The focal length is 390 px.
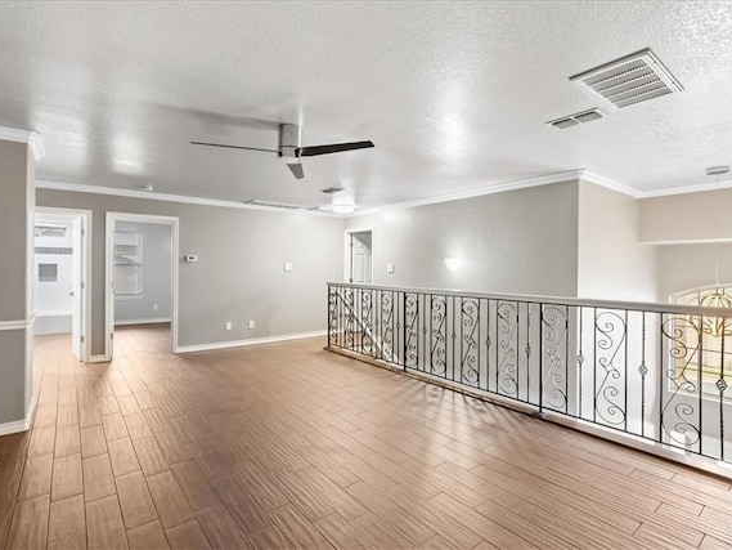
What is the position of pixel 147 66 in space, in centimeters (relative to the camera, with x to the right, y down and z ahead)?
(-126, -120, 219)

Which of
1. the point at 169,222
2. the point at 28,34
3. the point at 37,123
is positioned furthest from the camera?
the point at 169,222

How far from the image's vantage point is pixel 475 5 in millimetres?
1716

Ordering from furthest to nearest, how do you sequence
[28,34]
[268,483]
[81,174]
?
1. [81,174]
2. [268,483]
3. [28,34]

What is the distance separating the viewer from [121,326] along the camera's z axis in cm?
868

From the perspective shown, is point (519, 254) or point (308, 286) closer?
point (519, 254)

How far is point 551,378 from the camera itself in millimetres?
4910

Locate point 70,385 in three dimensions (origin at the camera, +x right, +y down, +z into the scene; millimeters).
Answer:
(-3423, 1278, 4363)

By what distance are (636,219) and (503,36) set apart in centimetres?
511

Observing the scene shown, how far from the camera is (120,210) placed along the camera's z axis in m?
5.67

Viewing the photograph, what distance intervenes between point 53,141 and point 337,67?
9.65ft

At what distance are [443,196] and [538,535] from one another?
15.9 feet

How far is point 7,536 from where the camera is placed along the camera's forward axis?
1905 millimetres

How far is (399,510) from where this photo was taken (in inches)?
85.9

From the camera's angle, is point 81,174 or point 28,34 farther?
point 81,174

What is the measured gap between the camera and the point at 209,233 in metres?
6.41

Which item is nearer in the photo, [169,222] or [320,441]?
[320,441]

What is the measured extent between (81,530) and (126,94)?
2.59 meters

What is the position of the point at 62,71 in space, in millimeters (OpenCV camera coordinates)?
(-1796, -1201, 2229)

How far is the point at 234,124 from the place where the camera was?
306cm

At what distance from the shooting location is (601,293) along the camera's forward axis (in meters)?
4.96

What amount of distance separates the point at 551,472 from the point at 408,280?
14.7 feet

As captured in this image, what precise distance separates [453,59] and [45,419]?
14.4 ft
